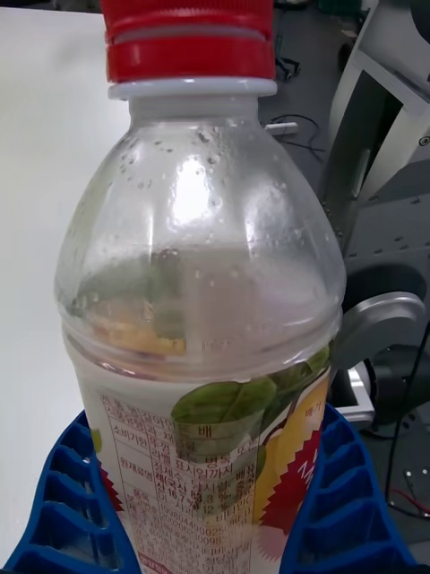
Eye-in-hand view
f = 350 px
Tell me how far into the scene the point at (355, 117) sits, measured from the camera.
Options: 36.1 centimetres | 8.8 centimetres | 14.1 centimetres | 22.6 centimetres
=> 36.1 centimetres
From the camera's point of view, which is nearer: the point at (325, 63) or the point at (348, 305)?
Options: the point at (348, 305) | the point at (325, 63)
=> the point at (348, 305)
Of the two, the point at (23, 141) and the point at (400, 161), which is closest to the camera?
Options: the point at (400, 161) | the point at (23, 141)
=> the point at (400, 161)
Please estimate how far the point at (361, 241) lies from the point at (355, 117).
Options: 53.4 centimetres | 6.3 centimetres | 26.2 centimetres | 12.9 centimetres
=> 12.9 centimetres
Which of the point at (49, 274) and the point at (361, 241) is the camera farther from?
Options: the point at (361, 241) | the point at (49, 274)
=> the point at (361, 241)
